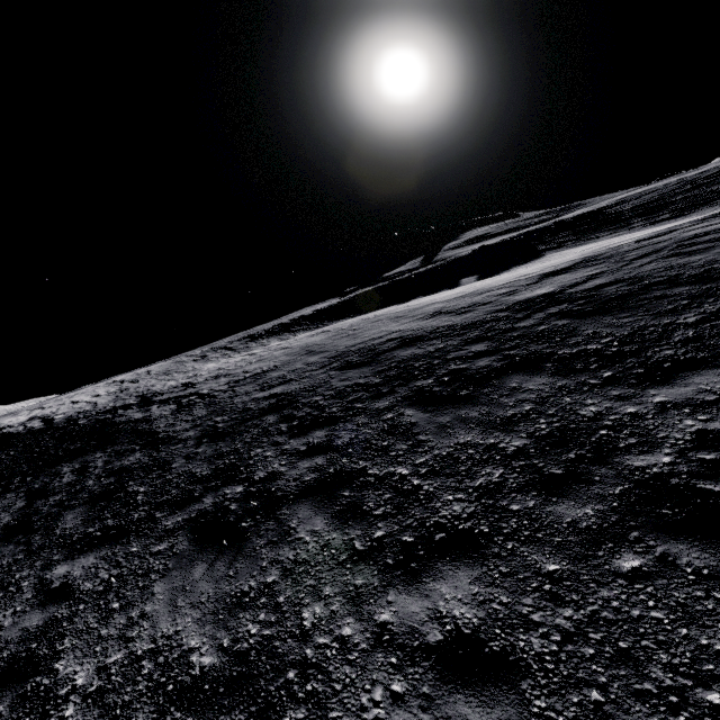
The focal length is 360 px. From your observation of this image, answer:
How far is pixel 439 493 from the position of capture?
4.38 meters

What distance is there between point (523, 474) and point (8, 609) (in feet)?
24.4

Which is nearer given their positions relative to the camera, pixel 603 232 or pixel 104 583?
pixel 104 583

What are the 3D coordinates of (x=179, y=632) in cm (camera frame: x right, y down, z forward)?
(-192, 291, 383)

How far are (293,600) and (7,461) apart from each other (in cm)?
1512

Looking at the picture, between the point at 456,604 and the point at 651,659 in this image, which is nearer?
the point at 651,659

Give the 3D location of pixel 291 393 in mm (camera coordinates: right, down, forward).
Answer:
(-1867, 910, 9875)

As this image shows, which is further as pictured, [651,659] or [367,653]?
[367,653]

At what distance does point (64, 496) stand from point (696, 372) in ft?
40.8

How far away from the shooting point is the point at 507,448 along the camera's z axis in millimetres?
4684

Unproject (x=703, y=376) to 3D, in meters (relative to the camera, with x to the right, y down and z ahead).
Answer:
(4.37, 0.21, 4.57)

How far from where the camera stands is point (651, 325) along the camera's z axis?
20.6ft

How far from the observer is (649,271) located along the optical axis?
28.8ft

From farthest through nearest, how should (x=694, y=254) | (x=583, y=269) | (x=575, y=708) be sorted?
1. (x=583, y=269)
2. (x=694, y=254)
3. (x=575, y=708)

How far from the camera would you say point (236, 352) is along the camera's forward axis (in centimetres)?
2327

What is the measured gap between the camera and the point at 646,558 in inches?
113

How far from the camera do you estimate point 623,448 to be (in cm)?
397

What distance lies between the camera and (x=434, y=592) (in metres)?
3.26

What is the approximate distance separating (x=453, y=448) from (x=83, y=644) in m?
5.04

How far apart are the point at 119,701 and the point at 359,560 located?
8.23 ft

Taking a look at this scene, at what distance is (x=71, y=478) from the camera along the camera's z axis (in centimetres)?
959

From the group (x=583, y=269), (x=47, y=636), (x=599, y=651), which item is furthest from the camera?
(x=583, y=269)

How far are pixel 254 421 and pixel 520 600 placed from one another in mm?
7132
